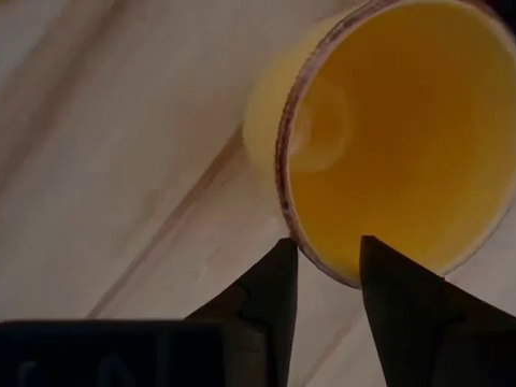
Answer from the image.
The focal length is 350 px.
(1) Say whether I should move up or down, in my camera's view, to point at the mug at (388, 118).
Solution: up
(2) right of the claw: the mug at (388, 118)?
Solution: Yes
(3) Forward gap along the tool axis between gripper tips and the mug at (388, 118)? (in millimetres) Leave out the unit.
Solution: 53
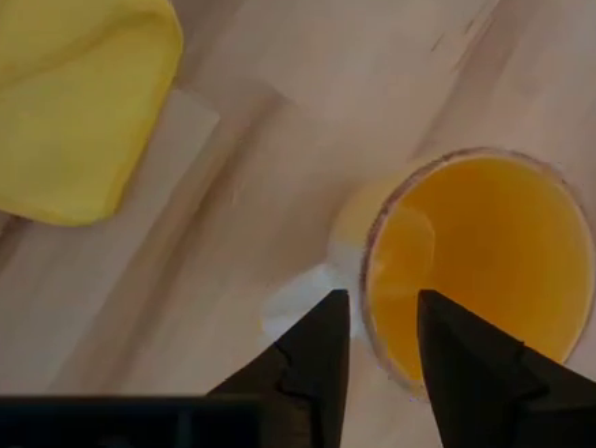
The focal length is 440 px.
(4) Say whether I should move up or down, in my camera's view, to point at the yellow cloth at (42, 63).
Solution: up
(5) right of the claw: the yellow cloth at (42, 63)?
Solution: No
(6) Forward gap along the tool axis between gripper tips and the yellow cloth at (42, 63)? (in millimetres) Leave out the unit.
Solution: 98
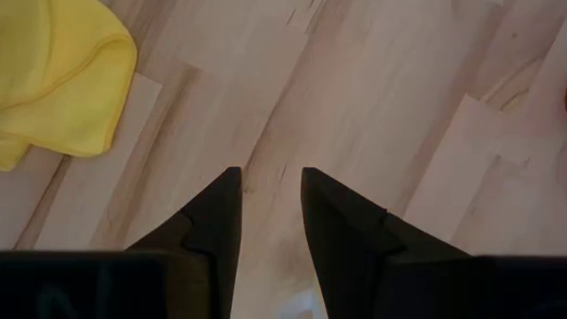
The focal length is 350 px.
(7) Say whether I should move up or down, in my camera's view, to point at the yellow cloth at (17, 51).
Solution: up
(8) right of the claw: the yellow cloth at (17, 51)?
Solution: No
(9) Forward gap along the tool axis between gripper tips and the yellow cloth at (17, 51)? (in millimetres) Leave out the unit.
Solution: 179
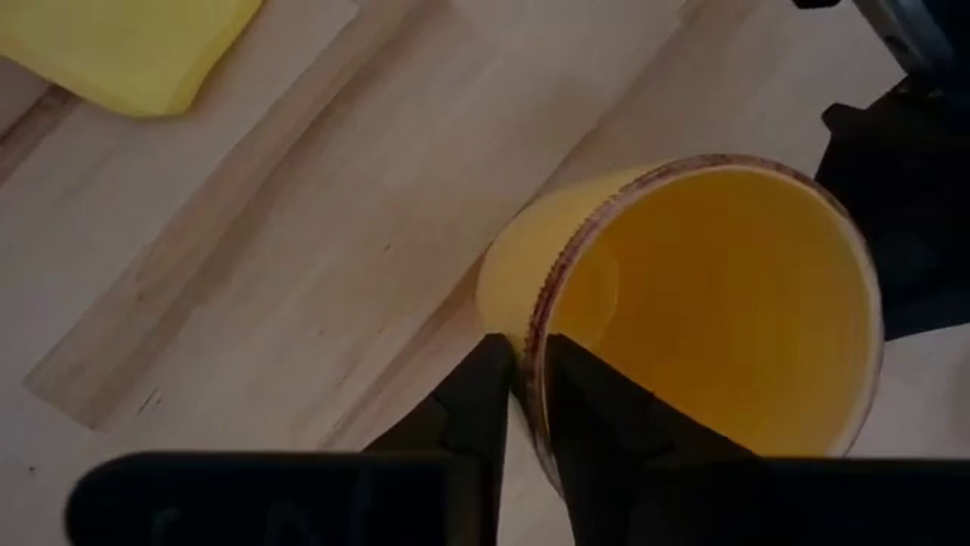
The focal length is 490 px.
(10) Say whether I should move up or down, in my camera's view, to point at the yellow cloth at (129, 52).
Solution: up
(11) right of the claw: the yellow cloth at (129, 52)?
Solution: No
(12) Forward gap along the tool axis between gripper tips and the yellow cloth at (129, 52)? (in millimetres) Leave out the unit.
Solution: 64
